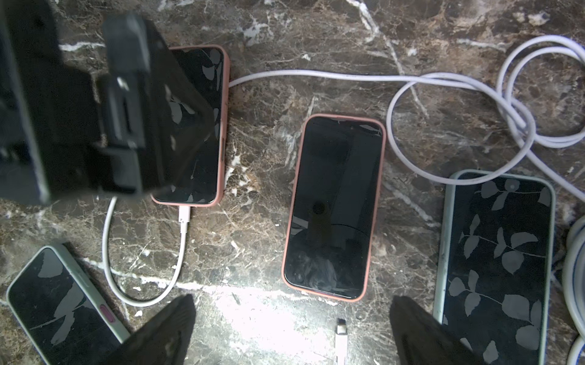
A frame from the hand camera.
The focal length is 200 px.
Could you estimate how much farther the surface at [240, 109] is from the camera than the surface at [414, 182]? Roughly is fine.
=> 28 mm
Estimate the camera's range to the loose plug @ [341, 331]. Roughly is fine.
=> 180 mm
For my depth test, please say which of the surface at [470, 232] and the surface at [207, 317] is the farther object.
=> The surface at [207, 317]
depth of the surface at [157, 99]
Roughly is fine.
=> 85 mm
